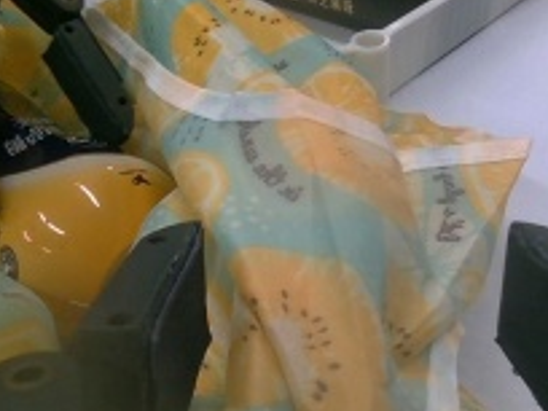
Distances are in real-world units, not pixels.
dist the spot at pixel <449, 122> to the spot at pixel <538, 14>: 10.5 cm.
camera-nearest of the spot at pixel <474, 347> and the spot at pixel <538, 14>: The spot at pixel <474, 347>.
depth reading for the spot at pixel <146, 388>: 6.9 cm.
